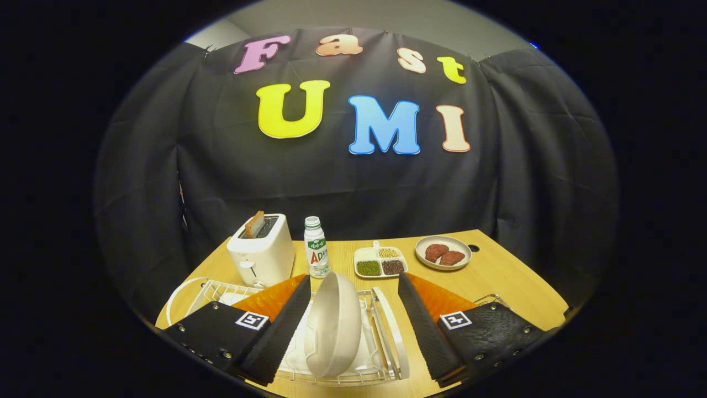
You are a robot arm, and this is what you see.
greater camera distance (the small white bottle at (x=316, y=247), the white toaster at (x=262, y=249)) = small white bottle
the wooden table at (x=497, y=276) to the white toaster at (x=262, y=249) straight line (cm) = 66.4
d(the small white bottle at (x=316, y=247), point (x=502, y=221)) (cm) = 106.3
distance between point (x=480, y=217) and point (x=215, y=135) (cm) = 148.9
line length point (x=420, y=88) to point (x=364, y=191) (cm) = 70.5
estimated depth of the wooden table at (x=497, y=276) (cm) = 40.3
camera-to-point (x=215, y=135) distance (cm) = 56.3
